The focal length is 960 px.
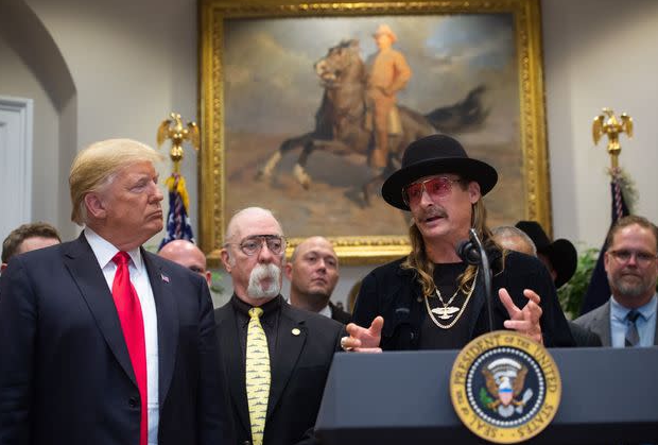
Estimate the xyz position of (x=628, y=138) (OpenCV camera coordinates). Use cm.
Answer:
(280, -78, 894)

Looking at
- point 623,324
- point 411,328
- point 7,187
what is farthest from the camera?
point 7,187

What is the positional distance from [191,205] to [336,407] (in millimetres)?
6875

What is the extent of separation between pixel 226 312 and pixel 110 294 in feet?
3.85

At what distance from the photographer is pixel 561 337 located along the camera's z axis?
3.42m

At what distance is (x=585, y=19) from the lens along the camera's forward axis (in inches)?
367

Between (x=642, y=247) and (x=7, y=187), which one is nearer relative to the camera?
(x=642, y=247)

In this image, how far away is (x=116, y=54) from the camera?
29.2 ft

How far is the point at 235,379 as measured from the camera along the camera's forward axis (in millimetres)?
4007

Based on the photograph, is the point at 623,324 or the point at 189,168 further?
the point at 189,168

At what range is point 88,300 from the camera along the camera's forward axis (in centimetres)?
317

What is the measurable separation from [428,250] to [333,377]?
4.67 ft

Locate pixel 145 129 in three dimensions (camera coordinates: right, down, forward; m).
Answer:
(-1.70, -0.87, 8.90)

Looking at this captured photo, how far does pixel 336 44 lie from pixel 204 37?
4.16 feet

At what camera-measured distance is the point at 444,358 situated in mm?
2346

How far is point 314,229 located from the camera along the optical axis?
29.5ft

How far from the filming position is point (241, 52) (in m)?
9.18

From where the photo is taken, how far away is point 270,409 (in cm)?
392

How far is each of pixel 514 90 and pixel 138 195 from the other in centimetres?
646

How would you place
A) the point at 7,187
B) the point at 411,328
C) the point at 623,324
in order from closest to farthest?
the point at 411,328, the point at 623,324, the point at 7,187

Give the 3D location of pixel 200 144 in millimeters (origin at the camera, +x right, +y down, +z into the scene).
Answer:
(-1211, -728, 8999)

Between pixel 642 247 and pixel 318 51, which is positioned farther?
pixel 318 51

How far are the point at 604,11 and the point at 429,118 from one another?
200cm
